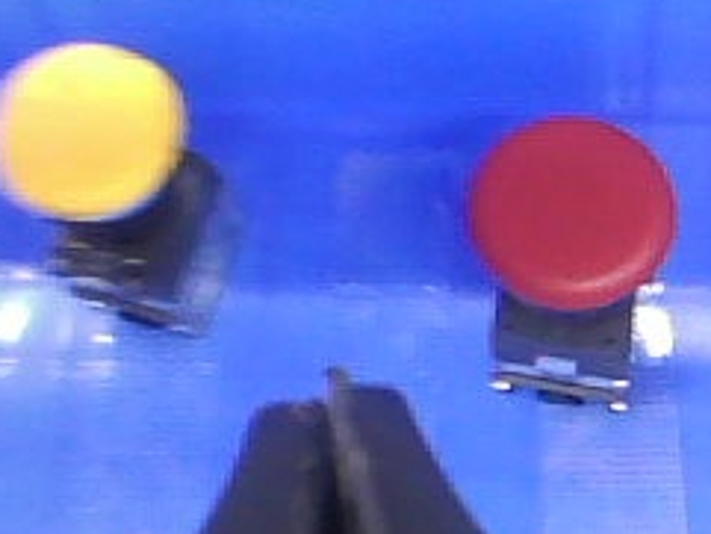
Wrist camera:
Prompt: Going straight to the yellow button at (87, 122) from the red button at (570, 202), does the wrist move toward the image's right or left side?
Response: left

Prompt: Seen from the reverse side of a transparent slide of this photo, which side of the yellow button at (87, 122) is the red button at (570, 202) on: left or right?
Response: left

